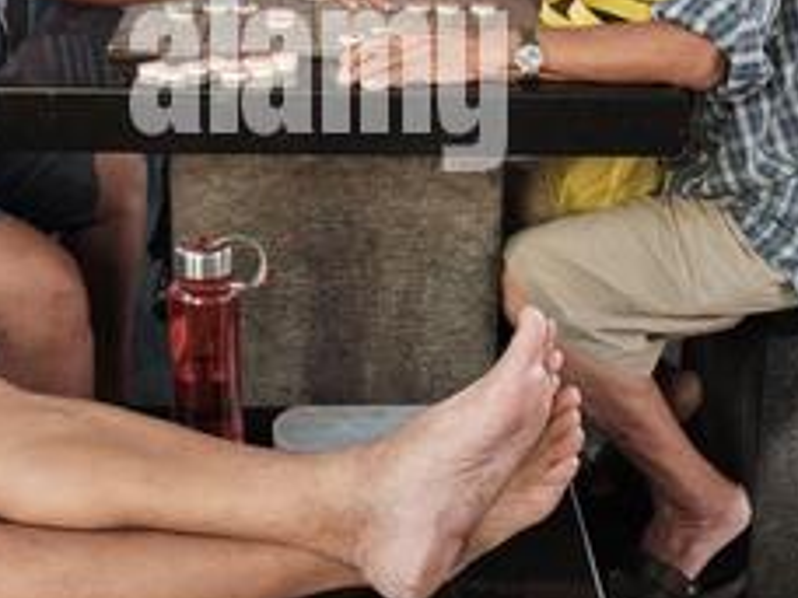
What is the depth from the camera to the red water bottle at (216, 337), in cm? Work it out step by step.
Edge pixels: (229, 235), (200, 431)
Physical size parallel to the image plane ≈ 23.4 cm
Apparent size = √((229 - 200)² + (431 - 235)²) = 198 px
Focal length ≈ 1640 px
Distance = focal length · physical size / apparent size = 1640 · 23.4 / 198 = 193.8 cm
